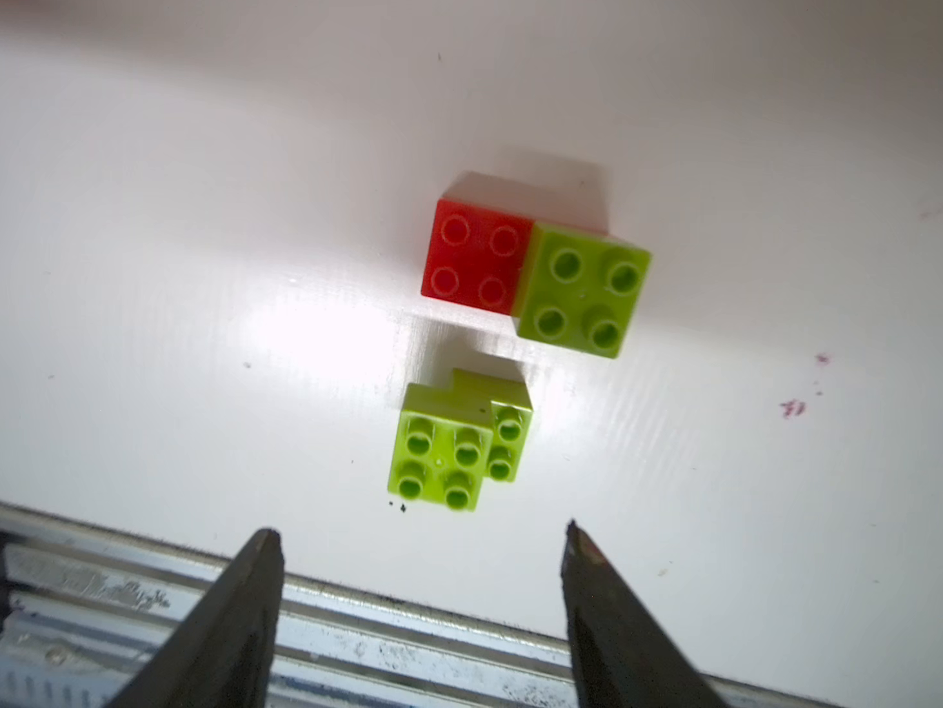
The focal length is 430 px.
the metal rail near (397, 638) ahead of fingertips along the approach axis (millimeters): 63
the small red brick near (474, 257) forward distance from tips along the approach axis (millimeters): 68
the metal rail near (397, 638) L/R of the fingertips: left
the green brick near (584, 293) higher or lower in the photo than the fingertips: higher
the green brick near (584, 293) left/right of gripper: right
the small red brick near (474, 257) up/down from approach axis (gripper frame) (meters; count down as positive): -0.041
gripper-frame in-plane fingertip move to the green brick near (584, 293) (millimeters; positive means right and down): 45, -37
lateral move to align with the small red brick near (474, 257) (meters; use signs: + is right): 0.015
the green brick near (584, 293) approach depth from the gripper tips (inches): 2.0
